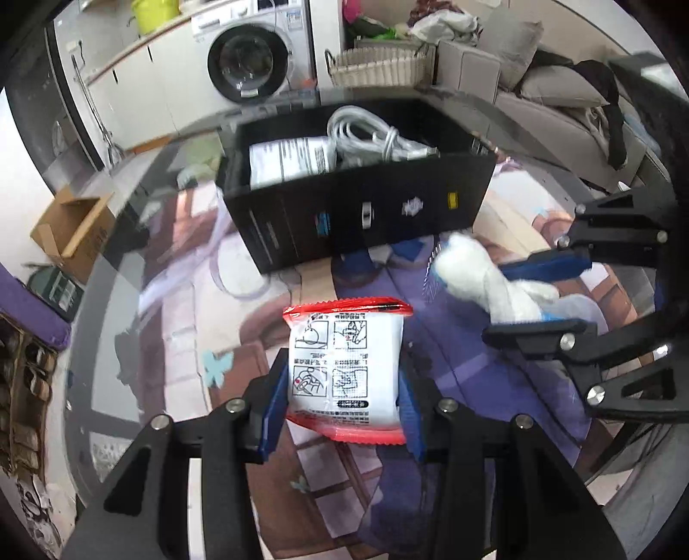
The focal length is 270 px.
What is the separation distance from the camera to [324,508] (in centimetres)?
10.3

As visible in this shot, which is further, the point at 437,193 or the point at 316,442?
the point at 437,193

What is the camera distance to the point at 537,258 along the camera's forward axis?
0.116 m

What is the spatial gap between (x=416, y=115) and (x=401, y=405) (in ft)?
0.790

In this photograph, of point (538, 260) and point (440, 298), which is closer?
point (538, 260)

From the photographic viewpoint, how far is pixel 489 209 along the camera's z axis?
0.696 ft

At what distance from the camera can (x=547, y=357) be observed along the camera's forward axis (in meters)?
0.089

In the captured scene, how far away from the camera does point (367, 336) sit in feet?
0.355

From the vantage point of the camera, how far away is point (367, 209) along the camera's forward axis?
161 mm

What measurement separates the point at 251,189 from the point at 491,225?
0.632ft

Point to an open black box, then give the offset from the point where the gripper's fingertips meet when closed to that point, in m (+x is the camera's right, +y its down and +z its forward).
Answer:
(366, 215), offset (0.015, -0.080, 0.034)

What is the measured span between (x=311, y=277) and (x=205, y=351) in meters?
0.089

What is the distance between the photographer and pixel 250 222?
0.465 ft

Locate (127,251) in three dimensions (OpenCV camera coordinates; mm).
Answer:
(-235, -38, 217)

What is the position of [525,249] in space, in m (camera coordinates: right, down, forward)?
(0.156, -0.032, 0.186)

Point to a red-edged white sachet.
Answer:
[346, 365]

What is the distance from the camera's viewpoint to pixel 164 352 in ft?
0.509

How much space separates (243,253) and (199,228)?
0.067 meters

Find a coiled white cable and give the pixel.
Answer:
[370,133]

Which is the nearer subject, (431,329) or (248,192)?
(248,192)
